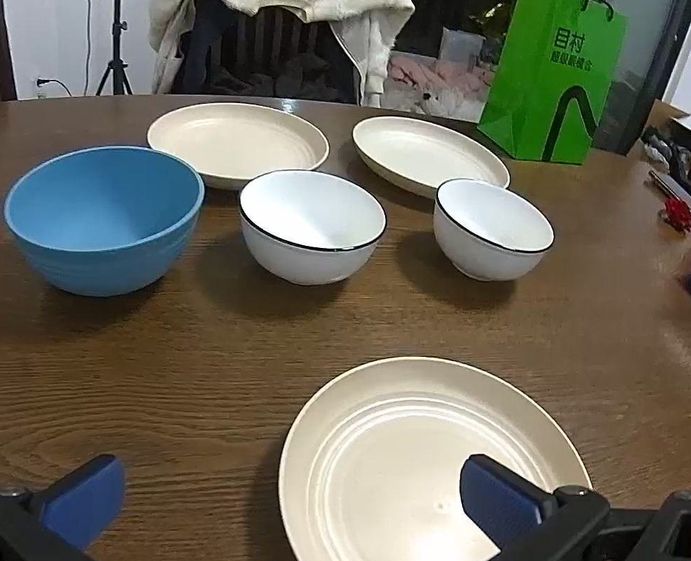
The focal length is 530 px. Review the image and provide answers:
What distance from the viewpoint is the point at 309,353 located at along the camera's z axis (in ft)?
1.231

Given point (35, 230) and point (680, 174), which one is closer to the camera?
point (35, 230)

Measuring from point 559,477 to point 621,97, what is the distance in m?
3.016

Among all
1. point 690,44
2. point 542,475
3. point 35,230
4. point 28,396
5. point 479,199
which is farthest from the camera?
point 690,44

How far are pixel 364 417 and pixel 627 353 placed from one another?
29.9 cm

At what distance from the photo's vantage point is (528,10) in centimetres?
67.8

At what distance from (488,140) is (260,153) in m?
0.402

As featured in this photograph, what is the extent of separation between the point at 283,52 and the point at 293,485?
1365 millimetres

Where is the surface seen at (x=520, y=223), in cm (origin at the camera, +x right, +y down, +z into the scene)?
(17.5, -5.9, 50.8)

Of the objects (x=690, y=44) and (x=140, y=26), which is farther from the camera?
(x=690, y=44)

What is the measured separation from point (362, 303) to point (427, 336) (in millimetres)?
59

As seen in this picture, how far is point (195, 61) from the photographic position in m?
1.292

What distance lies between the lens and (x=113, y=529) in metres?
0.243

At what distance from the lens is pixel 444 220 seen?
45.5 centimetres

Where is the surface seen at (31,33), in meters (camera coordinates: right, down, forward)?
(-0.918, -0.779, 1.267)

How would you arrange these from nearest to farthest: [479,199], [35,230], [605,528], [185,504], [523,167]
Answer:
[605,528]
[185,504]
[35,230]
[479,199]
[523,167]

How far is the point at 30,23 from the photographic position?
1243 mm

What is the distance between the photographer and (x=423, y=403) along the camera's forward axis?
1.132 feet

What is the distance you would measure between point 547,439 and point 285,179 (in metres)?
0.296

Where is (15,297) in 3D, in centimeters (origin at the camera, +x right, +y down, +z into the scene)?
(-25.6, 0.9, 35.4)

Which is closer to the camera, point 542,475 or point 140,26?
point 542,475

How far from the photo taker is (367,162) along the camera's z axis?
0.596 meters

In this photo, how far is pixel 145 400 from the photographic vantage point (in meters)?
0.313
